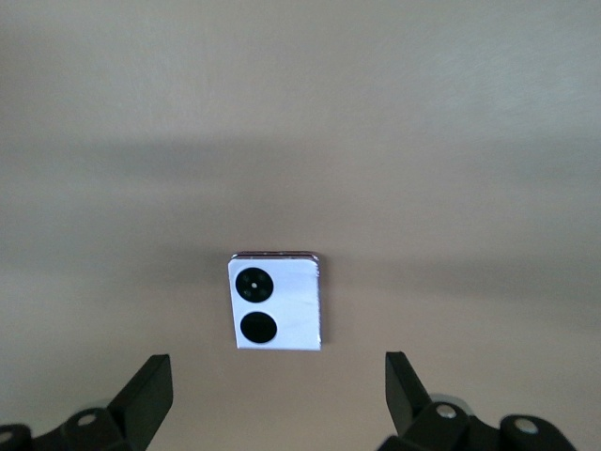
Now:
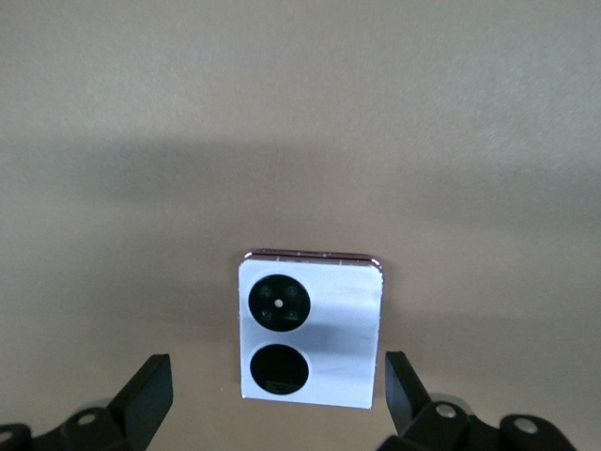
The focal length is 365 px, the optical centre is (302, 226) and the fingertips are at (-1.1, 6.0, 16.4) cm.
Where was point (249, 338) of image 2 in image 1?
[238, 308]
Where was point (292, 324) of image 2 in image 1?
[264, 298]
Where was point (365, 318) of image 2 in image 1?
[308, 291]
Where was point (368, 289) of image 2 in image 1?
[308, 273]
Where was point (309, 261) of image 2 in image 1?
[271, 258]
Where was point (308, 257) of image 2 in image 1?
[270, 255]
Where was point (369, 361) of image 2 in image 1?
[314, 318]
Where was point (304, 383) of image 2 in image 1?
[275, 335]
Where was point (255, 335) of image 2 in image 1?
[242, 306]
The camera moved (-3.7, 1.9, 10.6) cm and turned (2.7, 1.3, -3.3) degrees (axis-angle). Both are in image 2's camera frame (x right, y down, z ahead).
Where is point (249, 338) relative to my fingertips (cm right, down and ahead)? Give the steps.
Match in image 1: (238, 308)
Lens distortion: small
Corrected for the turn = (238, 308) rotated by (-2.7, -1.3, 3.3) degrees = (223, 323)
Parallax in x = 223 - 249 = -26 px
Pixels from centre = 223 - 302 = -79 px
Depth = (focal length * move right - pixels from centre * move ahead) / parallax = (365 * (-3.7) - (-79) * 10.6) / (-26) = (-1350.5 - (-837.4)) / (-26) = -513.1 / (-26) = 19.7 cm
Right of the camera = (x - centre x) * depth / focal length = (249 - 302) * 19.7 / 365 = -2.9 cm
Down from the camera = (y - centre y) * depth / focal length = (338 - 226) * 19.7 / 365 = 6.0 cm
From the fingertips = (right, down, depth) - fingertips = (-2.9, 6.0, 19.7) - (-1.1, 6.0, 16.4) = (-1.8, 0.0, 3.3) cm
Is that point where the fingertips would close? no
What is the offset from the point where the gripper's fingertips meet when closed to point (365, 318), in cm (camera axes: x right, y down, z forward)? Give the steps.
Match in image 1: (308, 291)
Lens distortion: small
Corrected for the turn = (308, 291) rotated by (-2.7, -1.3, 3.3) degrees = (295, 309)
Parallax in x = 295 - 365 = -70 px
Pixels from centre = 295 - 302 = -7 px
Depth = (focal length * move right - pixels from centre * move ahead) / parallax = (365 * (-3.7) - (-7) * 10.6) / (-70) = (-1350.5 - (-74.2)) / (-70) = -1276.3 / (-70) = 18.2 cm
Right of the camera = (x - centre x) * depth / focal length = (365 - 302) * 18.2 / 365 = 3.1 cm
Down from the camera = (y - centre y) * depth / focal length = (318 - 226) * 18.2 / 365 = 4.6 cm
From the fingertips = (right, down, depth) - fingertips = (3.1, 4.6, 18.2) - (-1.1, 6.0, 16.4) = (4.2, -1.4, 1.8) cm
Is that point where the fingertips would close? no
